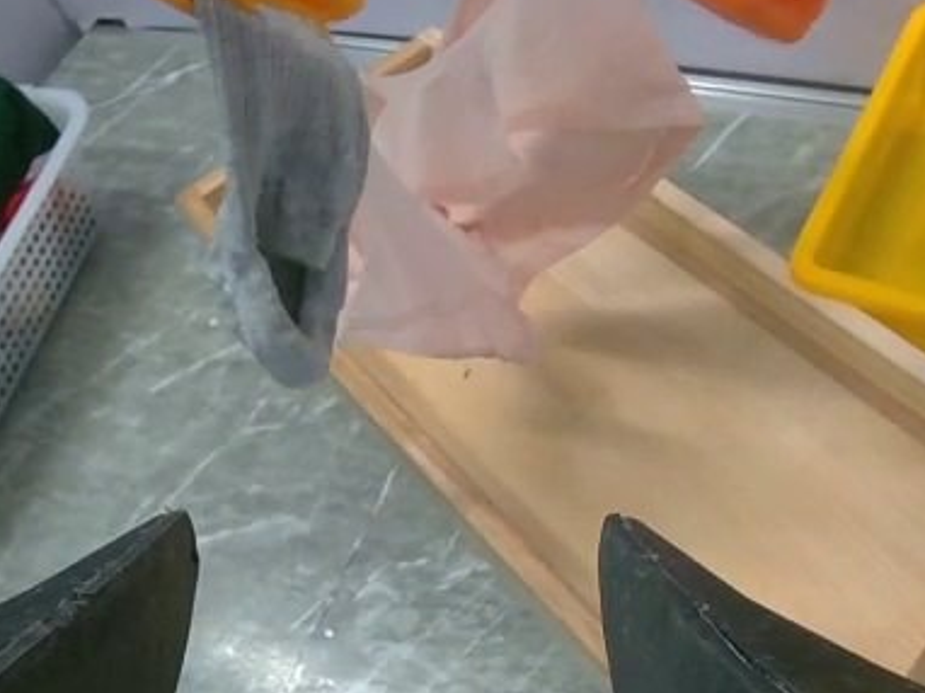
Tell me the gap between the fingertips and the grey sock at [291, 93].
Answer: about 14.3 centimeters
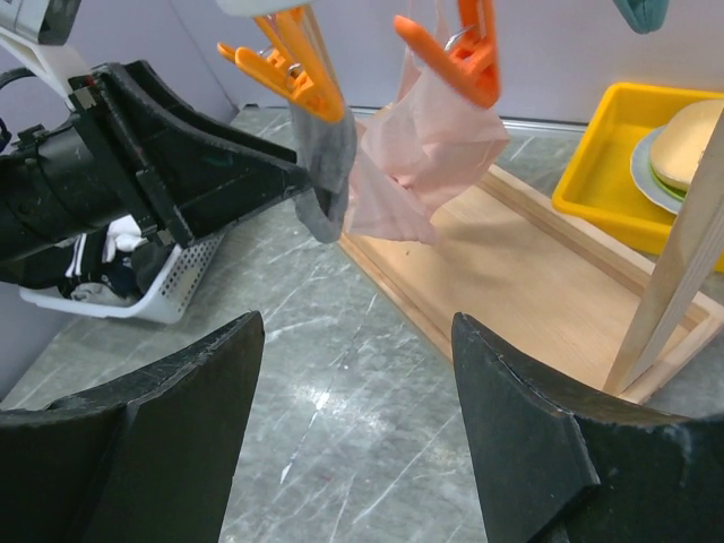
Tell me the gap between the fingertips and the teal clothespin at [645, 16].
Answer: about 15.2 centimeters
